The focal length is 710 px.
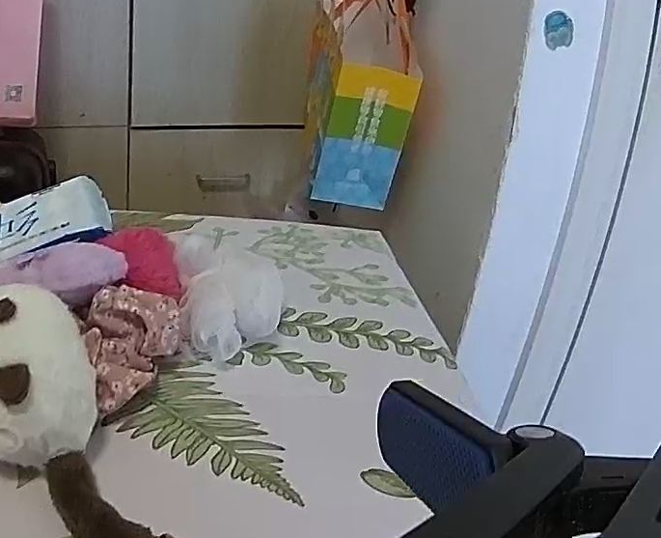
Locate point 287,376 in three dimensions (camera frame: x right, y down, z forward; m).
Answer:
(-0.023, 0.060, 0.401)

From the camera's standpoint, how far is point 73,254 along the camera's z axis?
358mm

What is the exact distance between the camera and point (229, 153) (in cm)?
129.5

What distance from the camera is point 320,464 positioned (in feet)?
1.12

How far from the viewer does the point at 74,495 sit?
0.28m

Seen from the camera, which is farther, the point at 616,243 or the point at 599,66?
the point at 616,243

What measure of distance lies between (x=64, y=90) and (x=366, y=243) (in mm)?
778

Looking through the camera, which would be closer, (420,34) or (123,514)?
(123,514)

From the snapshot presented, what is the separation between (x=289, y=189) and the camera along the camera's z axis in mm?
1348

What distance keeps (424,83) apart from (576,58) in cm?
26.0

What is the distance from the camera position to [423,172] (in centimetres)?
89.4

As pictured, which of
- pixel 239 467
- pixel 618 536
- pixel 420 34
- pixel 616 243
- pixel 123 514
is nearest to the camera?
pixel 618 536

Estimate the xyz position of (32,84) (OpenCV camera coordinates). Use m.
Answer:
(-0.428, -0.271, 0.960)

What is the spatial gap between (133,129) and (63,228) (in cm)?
83.8

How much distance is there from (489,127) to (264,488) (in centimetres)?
51.1

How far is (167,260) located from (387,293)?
170 millimetres

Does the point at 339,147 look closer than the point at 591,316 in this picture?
No

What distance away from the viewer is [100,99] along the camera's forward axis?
1.16m

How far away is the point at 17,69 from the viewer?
952mm

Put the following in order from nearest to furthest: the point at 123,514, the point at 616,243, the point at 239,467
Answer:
the point at 123,514
the point at 239,467
the point at 616,243

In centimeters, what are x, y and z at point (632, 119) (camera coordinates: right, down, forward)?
(32.5, -14.7, 70.0)

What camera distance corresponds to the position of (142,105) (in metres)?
1.20

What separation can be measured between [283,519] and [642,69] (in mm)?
593
